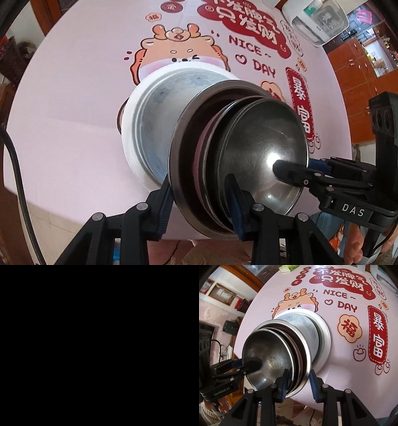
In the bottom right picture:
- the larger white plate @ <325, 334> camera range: 18.7 cm
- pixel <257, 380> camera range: 12.9 cm
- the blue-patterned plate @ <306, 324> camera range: 20.2 cm
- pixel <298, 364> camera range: 10.8 cm
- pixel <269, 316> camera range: 29.7 cm
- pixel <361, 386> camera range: 14.1 cm
